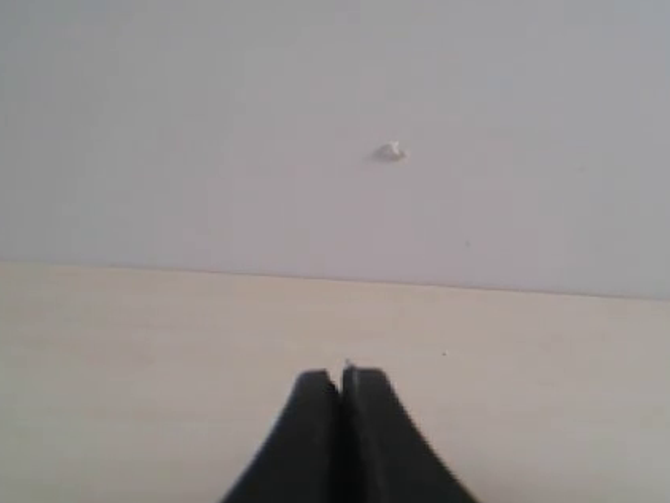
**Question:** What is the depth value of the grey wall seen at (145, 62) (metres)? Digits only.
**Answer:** 0.539

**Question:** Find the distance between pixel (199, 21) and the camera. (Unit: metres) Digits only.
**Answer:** 0.527

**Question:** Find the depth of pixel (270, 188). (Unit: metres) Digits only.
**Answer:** 0.591

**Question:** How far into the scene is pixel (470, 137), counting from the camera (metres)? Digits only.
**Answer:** 0.581

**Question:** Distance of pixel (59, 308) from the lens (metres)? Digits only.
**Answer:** 0.548

